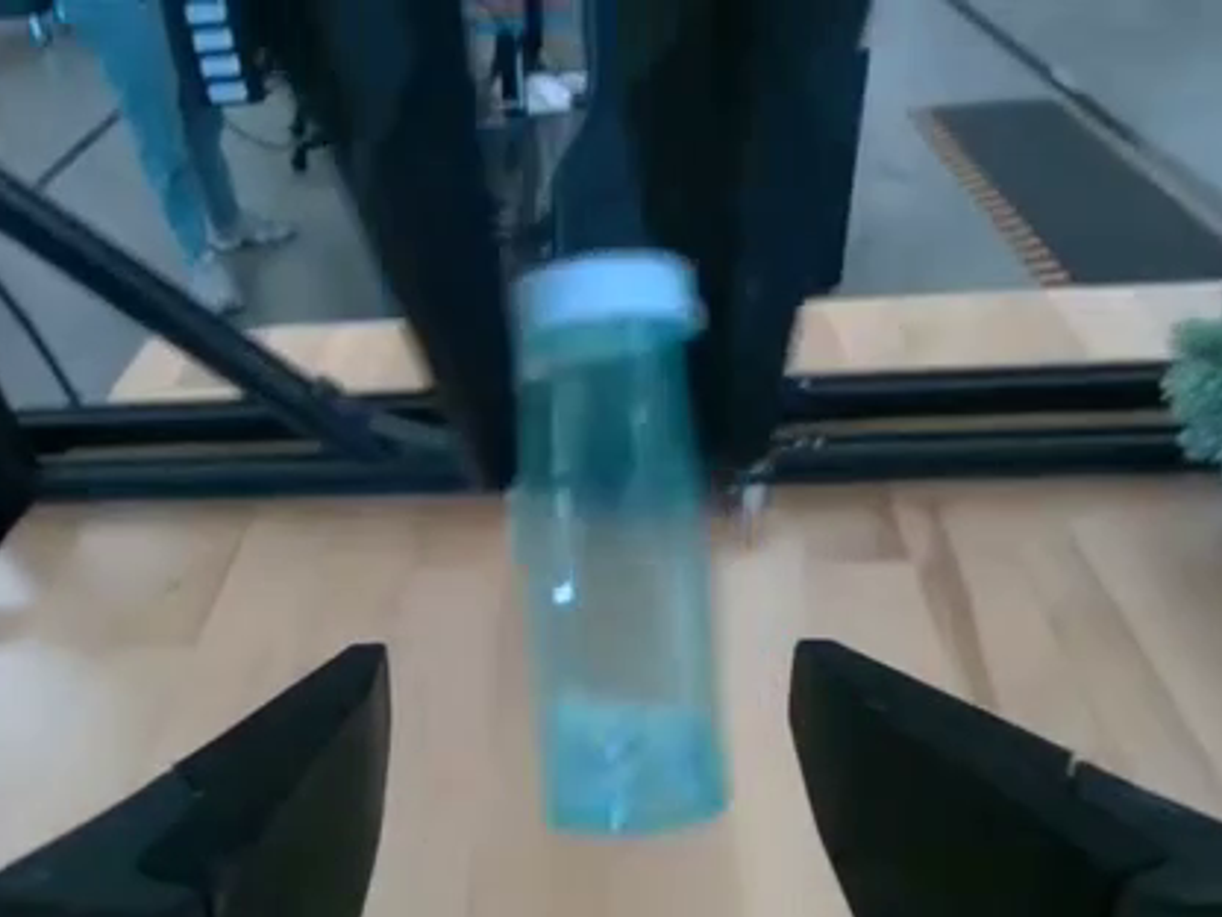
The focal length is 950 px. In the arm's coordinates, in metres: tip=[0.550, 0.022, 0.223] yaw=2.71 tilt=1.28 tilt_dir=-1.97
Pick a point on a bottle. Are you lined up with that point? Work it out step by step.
Bottle: pixel (612, 480)
Where the gripper would land if it went straight down: (608, 687)
Error right in the picture ≈ 0.002 m
Error up in the picture ≈ 0.007 m
Picture right, in the arm's axes = (cos(yaw), sin(yaw)) = (cos(2.71), sin(2.71)) = (-0.908, 0.418)
Picture up, in the arm's axes = (-sin(yaw), cos(yaw)) = (-0.418, -0.908)
Move = error right · picture right + error up · picture up = 0.002 · (-0.908, 0.418) + 0.007 · (-0.418, -0.908) = (-0.005, -0.006) m
Target = tip + move = (0.550, 0.022) + (-0.005, -0.006) = (0.545, 0.016) m
Length of the move = √((-0.005)² + (-0.006)²) = 0.008 m
Lined up (within 0.02 m)? 0.008 < 0.02, so yes
